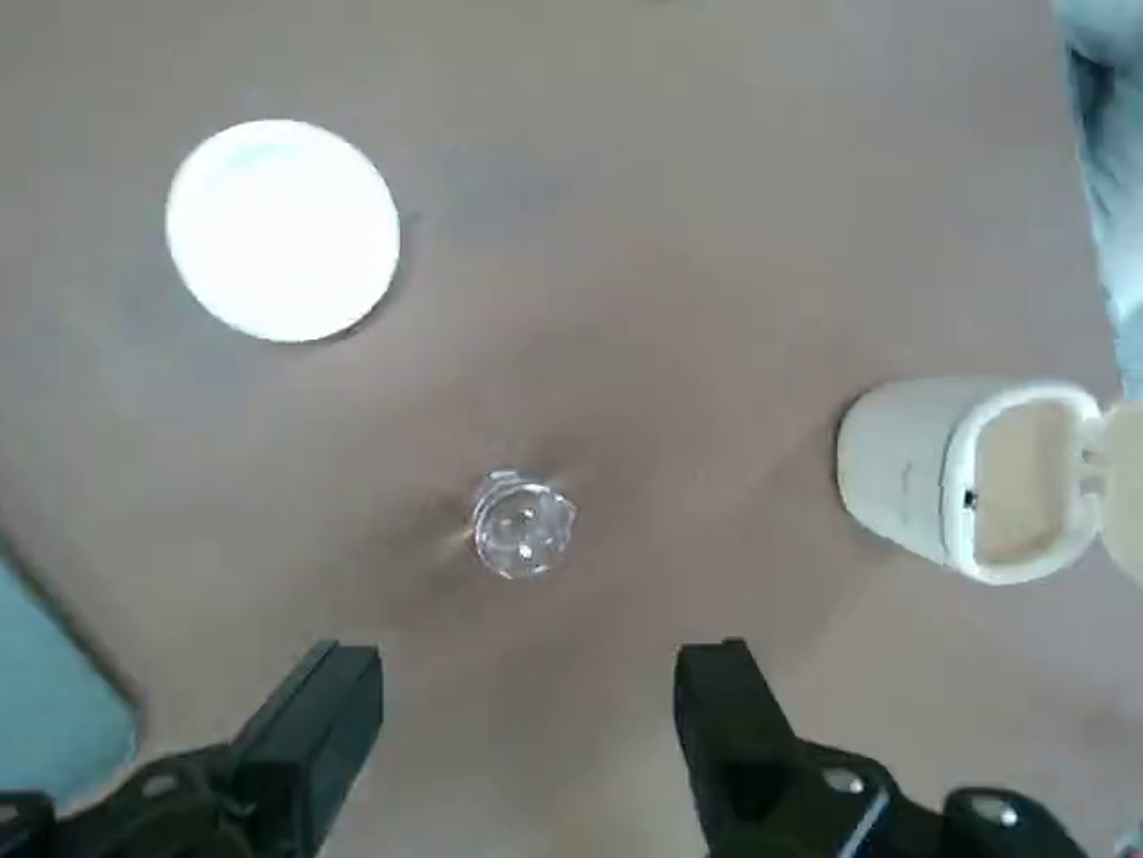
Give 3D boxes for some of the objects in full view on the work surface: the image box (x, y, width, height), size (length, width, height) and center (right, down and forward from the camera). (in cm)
1. white round plate: [166, 120, 234, 221]; [11.8, 11.6, 4.4]; [-16.5, -11.2, 40.6] cm

